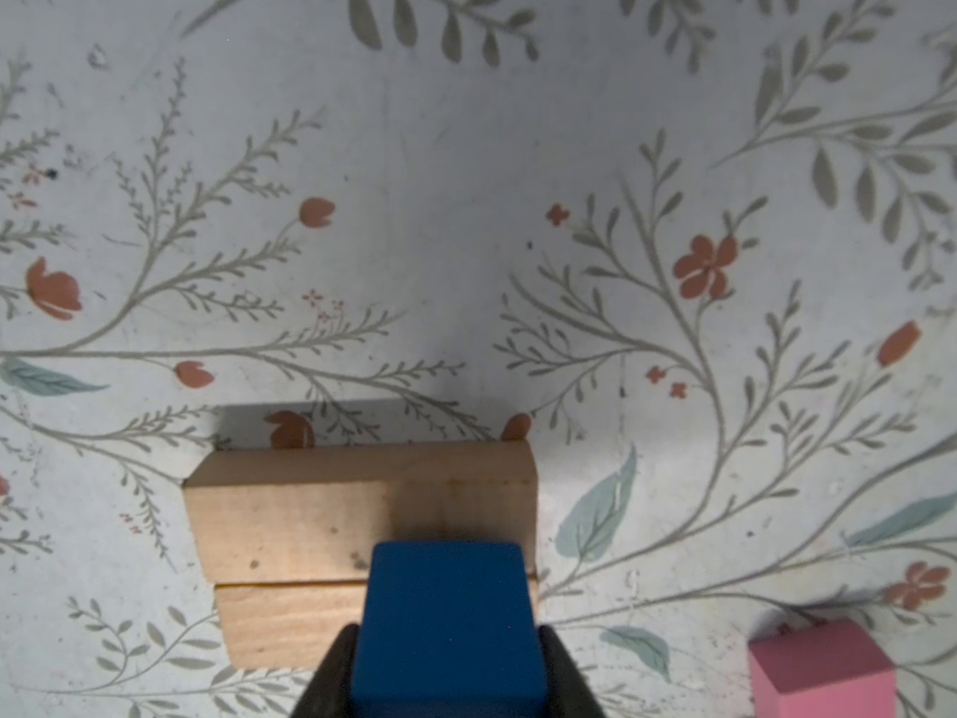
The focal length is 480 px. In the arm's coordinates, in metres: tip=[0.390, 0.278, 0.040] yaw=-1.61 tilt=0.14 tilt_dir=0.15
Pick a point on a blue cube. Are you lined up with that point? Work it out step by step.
Blue cube: pixel (448, 668)
Where the gripper would land: (445, 651)
Error right in the image ≈ 0.001 m
Error up in the image ≈ 0.015 m, ignoring height (the point only appears below the landing spot because of the viewpoint)
Image right, in the arm's axes = (cos(yaw), sin(yaw)) = (cos(-1.61), sin(-1.61)) = (-0.039, -0.999)
Image up, in the arm's axes = (-sin(yaw), cos(yaw)) = (0.999, -0.039)
Move = error right * image right + error up * image up = 0.001 * (-0.039, -0.999) + 0.015 * (0.999, -0.039) = (0.015, -0.002) m
Target = tip + move = (0.390, 0.278) + (0.015, -0.002) = (0.405, 0.276) m
Length of the move = sqrt(0.015^2 + (-0.002)^2) = 0.015 m
Lined up (within 0.02 m)? 0.015 < 0.02, so yes
